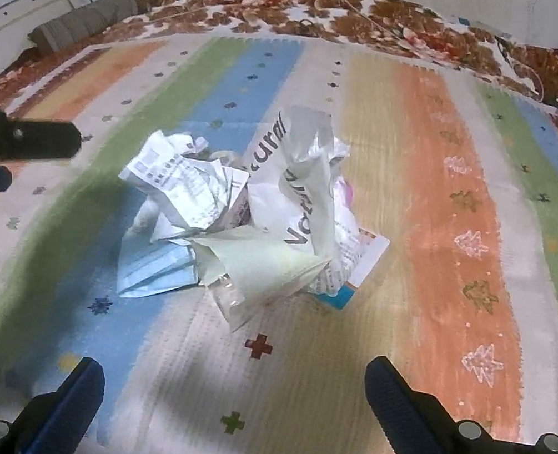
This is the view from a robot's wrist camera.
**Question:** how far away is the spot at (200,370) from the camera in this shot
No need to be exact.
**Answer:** 23 cm.

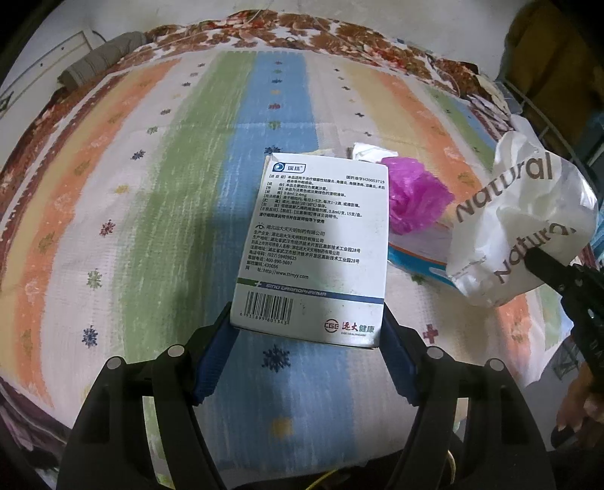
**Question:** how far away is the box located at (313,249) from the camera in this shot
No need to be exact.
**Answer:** 11 cm.

